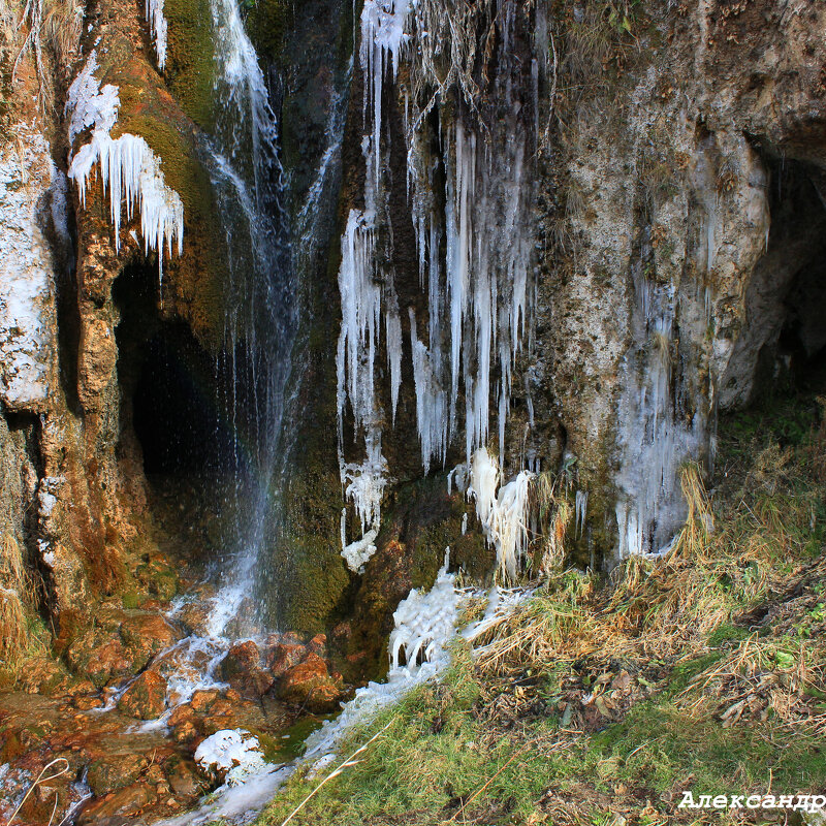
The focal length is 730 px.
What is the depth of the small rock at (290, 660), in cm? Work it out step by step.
Endpoints: (270, 670), (305, 646)
Actual span ≈ 30.1 cm
Apparent span = √((305 − 270)² + (670 − 646)²) = 42 px
Distance = focal length × actual span ÷ apparent span = 730 × 30.1 ÷ 42 = 523.2 cm
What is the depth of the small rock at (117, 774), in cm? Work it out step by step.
Endpoints: (87, 782), (147, 762)
Actual span ≈ 37.0 cm
Apparent span = √((147 − 87)² + (782 − 762)²) = 63 px
Distance = focal length × actual span ÷ apparent span = 730 × 37.0 ÷ 63 = 428.7 cm
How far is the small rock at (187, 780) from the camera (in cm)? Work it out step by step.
Endpoints: (180, 757), (180, 799)
Actual span ≈ 23.6 cm
Apparent span = 799 − 757 = 42 px
Distance = focal length × actual span ÷ apparent span = 730 × 23.6 ÷ 42 = 410.2 cm
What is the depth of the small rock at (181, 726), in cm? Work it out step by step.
Endpoints: (184, 704), (184, 744)
Actual span ≈ 26.1 cm
Apparent span = 744 − 704 = 40 px
Distance = focal length × actual span ÷ apparent span = 730 × 26.1 ÷ 40 = 476.3 cm
